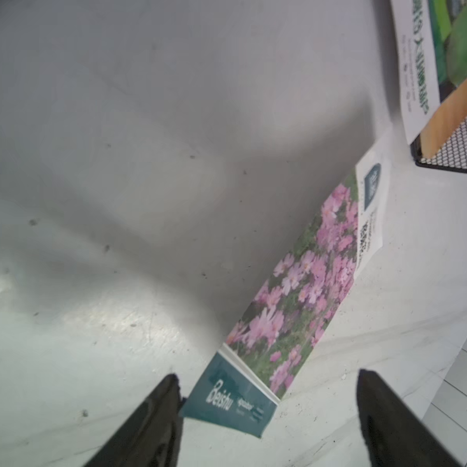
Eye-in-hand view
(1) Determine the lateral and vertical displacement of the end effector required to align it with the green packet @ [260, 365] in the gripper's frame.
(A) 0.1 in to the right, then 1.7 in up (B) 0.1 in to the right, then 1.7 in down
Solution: (B)
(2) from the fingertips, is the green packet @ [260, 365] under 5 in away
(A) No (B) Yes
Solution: (B)
